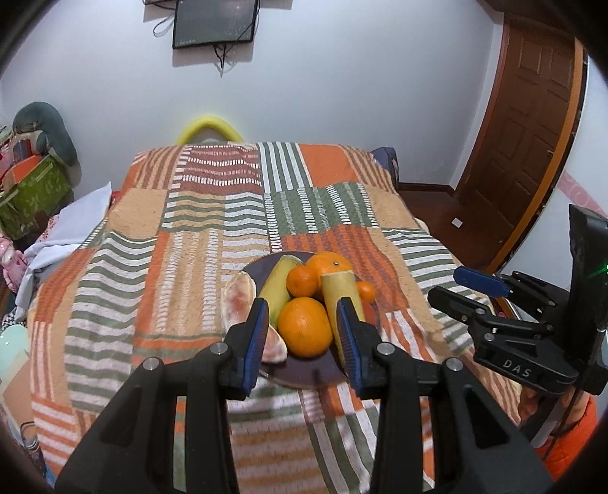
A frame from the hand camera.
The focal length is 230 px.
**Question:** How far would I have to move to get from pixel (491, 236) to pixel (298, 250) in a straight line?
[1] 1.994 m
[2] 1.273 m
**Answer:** [1] 1.994 m

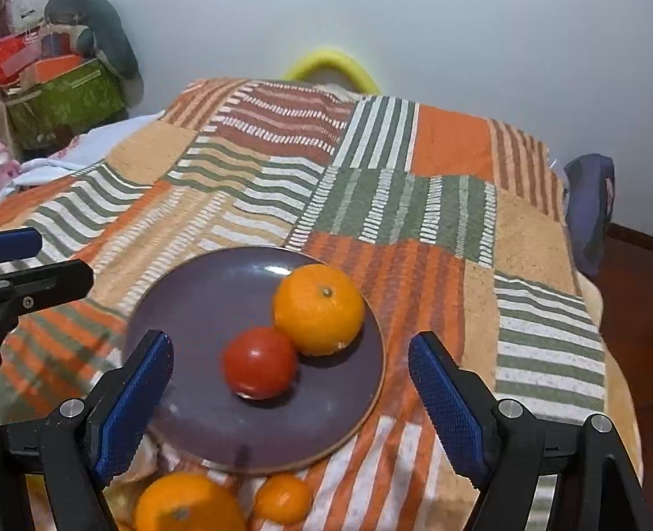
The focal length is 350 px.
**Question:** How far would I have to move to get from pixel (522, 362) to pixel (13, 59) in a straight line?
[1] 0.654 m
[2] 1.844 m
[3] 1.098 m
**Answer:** [2] 1.844 m

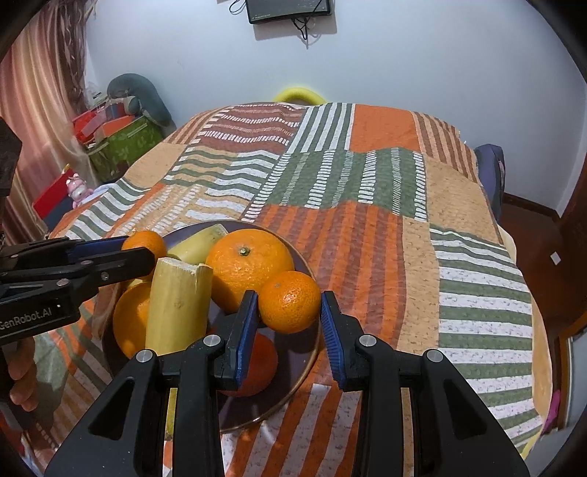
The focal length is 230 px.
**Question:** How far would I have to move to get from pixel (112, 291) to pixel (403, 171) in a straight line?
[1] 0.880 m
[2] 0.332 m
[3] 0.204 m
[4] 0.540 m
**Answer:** [2] 0.332 m

